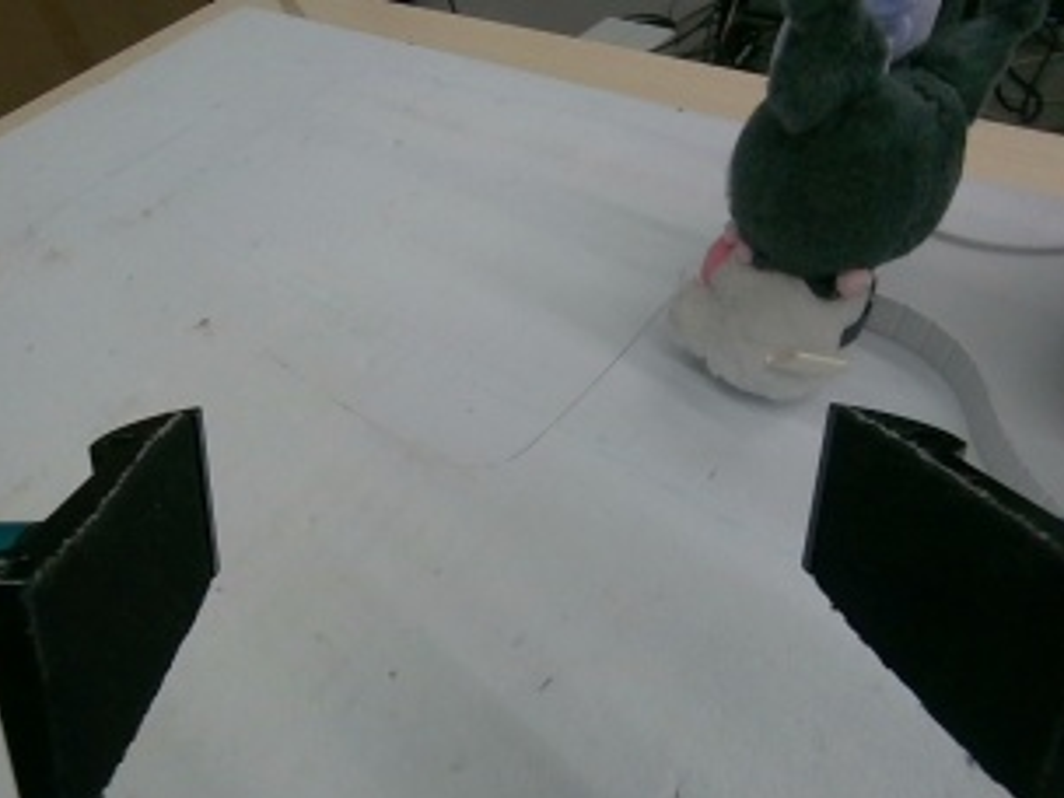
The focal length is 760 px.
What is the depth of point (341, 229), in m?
0.37
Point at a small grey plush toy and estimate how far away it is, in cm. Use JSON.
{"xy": [848, 148], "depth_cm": 19.9}
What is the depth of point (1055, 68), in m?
1.42
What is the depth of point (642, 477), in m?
0.25
